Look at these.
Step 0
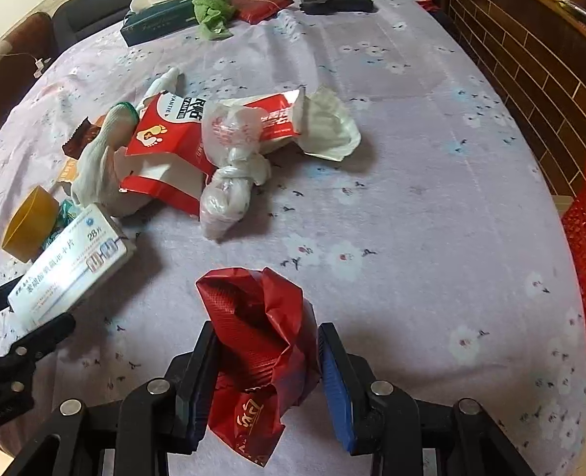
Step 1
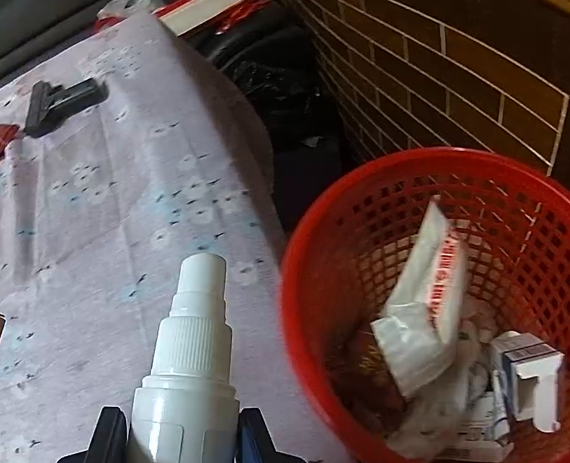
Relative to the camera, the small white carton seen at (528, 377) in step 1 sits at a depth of 0.210 m.
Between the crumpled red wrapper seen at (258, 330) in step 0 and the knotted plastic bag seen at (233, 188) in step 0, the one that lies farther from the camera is the knotted plastic bag.
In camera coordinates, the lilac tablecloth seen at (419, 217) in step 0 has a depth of 0.193 m.
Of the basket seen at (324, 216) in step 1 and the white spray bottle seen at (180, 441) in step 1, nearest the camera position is the white spray bottle.
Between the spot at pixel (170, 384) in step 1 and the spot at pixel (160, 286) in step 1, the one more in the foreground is the spot at pixel (170, 384) in step 1.
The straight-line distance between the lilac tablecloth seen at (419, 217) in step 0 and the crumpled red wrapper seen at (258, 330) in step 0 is 0.147 m.
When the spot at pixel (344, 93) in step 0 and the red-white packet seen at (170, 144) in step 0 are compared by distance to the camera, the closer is the red-white packet seen at (170, 144) in step 0.
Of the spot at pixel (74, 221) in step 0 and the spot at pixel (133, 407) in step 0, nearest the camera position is the spot at pixel (133, 407) in step 0.
